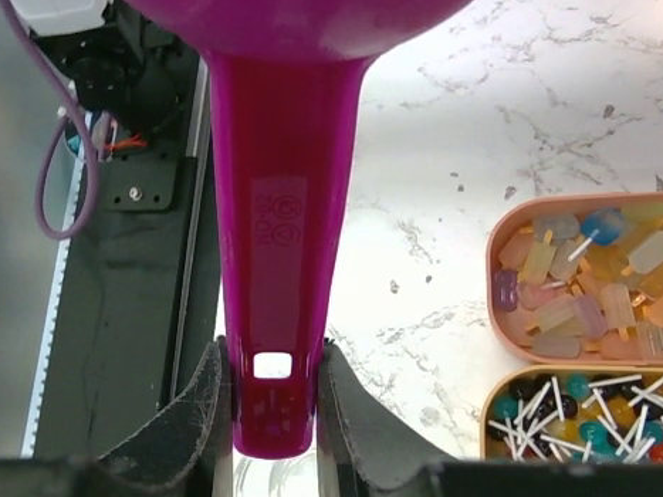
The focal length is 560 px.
Depth of the spot at pixel 193,97 from the viewer (cm)? Just the number. -> 50.1
How far away does the spot at pixel 129,467 sit from the point where this was shot (cm)? Just the number. -> 6.8
The spot at pixel 445,138 or the spot at pixel 568,340: which one is farther away from the camera? -> spot at pixel 445,138
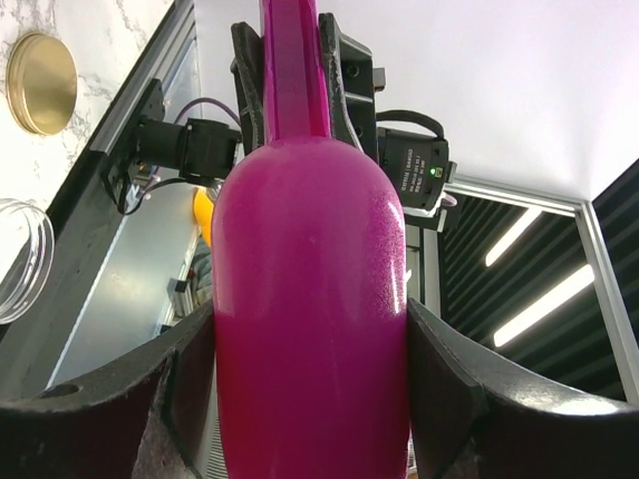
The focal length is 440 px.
Depth of the spot at pixel 143,361 from the viewer (cm)? Just the number. -> 8.5
How far away does the spot at pixel 257,340 sit from the point where this was shot (cm)? Just the number. -> 10.8
The spot at pixel 573,143 or the spot at pixel 49,214: which one is farther away from the camera? -> spot at pixel 573,143
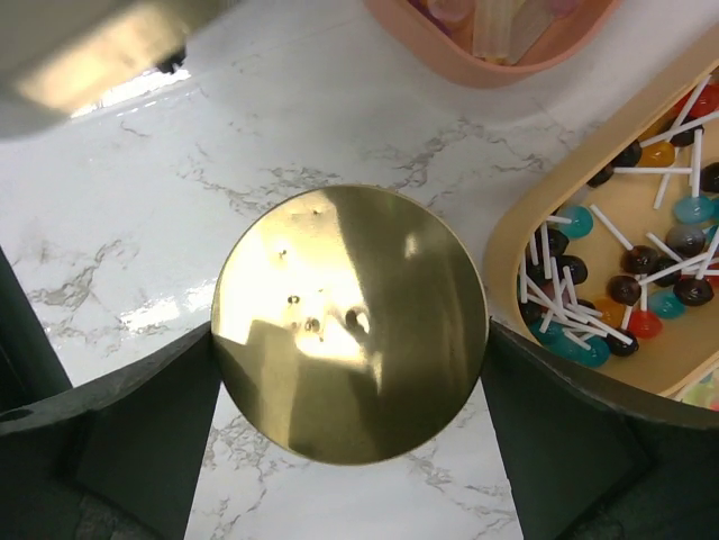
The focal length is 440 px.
Depth of the spot at pixel 328,276 from the viewer (cm)? Just the number. -> 12.5
How far away does the spot at pixel 619,392 sit from the point where this was shot (cm)? Just the number. -> 8.6
The spot at pixel 417,452 or the spot at pixel 690,232: which one is farther away from the camera? -> spot at pixel 417,452
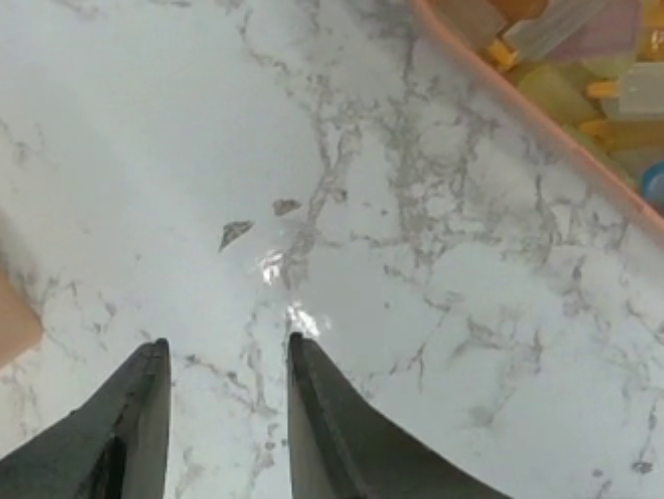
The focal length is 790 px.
Depth of the spot at pixel 182,411 from the viewer (cm)? Just the number. -> 28.3
How far away does the spot at pixel 246,333 sit from the point where this was shot (cm)? Just the number. -> 27.7
